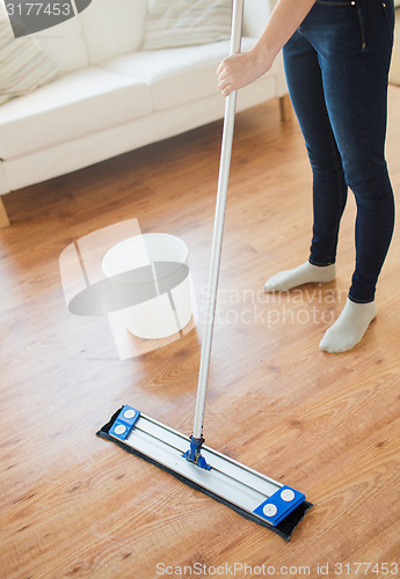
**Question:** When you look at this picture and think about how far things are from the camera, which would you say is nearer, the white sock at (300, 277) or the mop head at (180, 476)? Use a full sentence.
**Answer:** Looking at the white sock at (300, 277) and the mop head at (180, 476), the camera sits closer to the mop head.

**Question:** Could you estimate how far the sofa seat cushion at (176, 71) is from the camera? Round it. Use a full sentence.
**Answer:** The estimated depth of the sofa seat cushion at (176, 71) from the camera is 357 centimeters.

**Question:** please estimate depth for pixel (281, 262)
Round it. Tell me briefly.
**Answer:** The z-distance from the camera to pixel (281, 262) is 294 centimeters.

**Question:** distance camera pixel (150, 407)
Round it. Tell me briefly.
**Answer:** Pixel (150, 407) sits 247 centimeters from the camera.

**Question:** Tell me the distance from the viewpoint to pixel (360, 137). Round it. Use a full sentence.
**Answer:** In this image, the depth of pixel (360, 137) is roughly 223 centimeters.

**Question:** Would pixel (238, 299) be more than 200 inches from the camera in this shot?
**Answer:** Nope.

